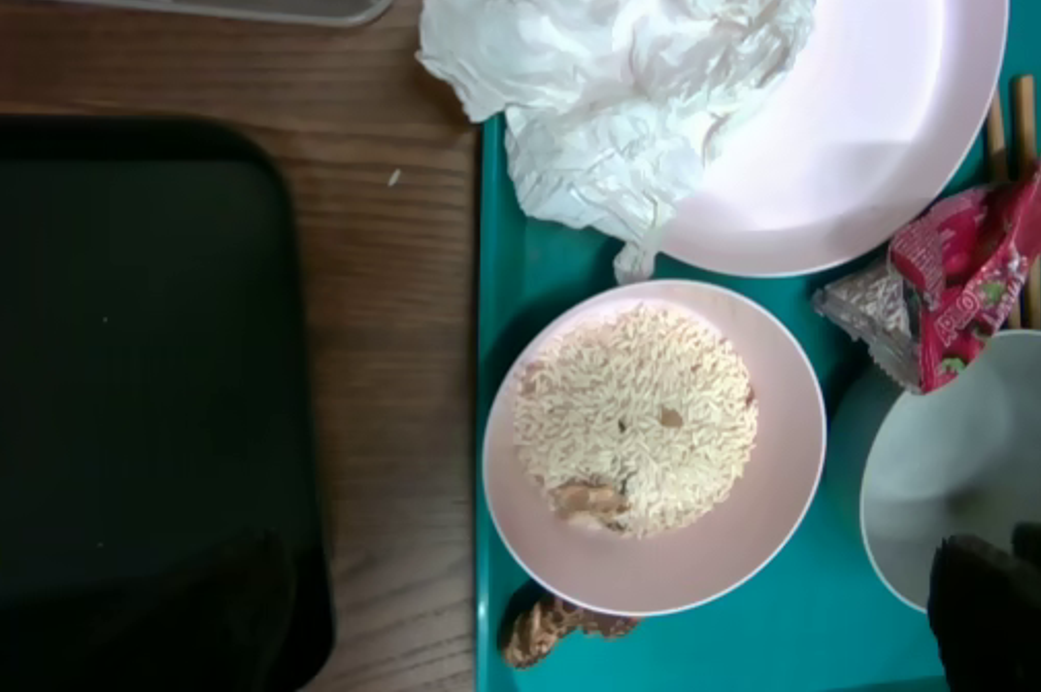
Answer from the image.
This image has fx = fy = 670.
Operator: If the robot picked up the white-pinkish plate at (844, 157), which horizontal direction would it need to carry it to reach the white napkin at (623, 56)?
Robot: left
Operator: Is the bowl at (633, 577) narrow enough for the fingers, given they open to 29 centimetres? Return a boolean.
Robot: true
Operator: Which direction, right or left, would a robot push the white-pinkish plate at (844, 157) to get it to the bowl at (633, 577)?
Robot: left
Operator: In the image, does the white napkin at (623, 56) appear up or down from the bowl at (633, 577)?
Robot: up
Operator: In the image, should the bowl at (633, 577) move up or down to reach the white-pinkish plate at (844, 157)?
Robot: up
